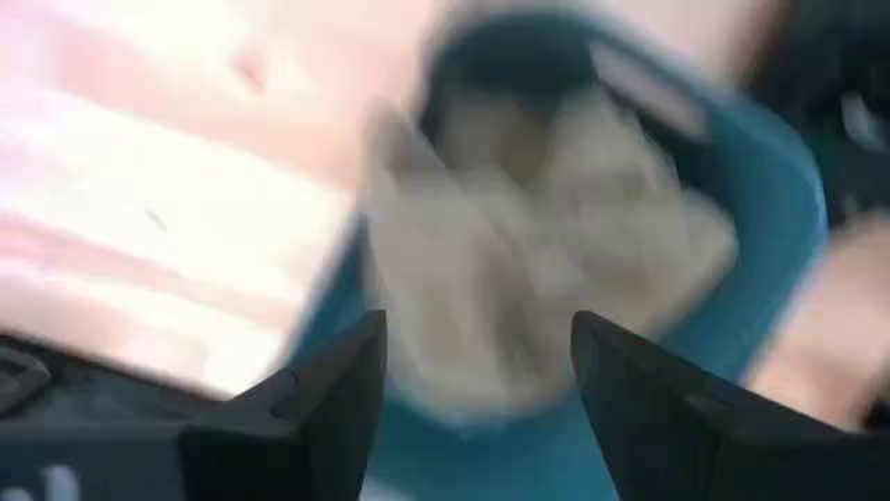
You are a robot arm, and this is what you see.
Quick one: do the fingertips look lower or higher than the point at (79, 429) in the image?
Higher
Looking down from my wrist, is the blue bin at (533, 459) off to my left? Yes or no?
No
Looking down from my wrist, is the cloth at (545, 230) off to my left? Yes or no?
No
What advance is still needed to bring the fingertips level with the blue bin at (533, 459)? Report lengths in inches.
4.7
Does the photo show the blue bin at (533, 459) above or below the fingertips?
Below
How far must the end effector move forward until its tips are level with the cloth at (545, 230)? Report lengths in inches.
3.7
